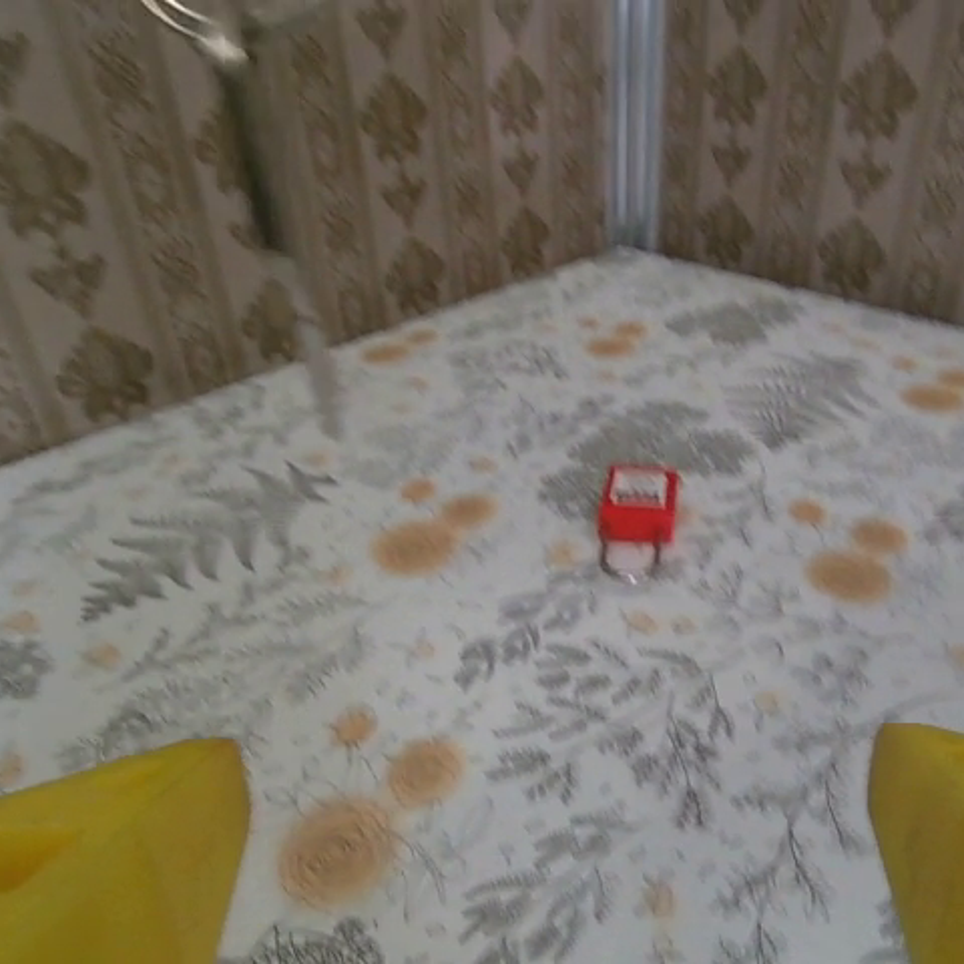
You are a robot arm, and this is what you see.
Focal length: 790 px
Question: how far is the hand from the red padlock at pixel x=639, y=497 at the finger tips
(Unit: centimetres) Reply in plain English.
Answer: The Euclidean distance from the gripper fingertips to the red padlock at pixel x=639, y=497 is 32.4 centimetres.

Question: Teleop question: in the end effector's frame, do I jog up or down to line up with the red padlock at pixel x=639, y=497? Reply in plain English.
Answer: For pointing at the red padlock at pixel x=639, y=497, the required vertical shift in the end effector's frame is down.

